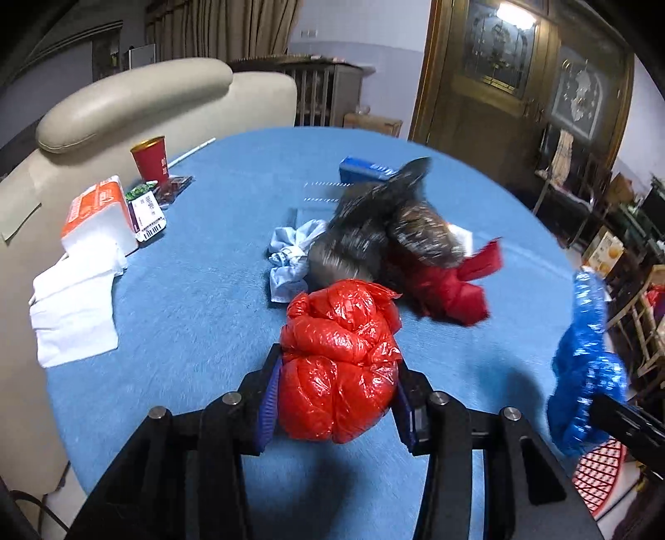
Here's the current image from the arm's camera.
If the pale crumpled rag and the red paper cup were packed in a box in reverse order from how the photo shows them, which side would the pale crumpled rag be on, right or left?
left
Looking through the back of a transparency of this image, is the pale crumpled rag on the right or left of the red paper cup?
left
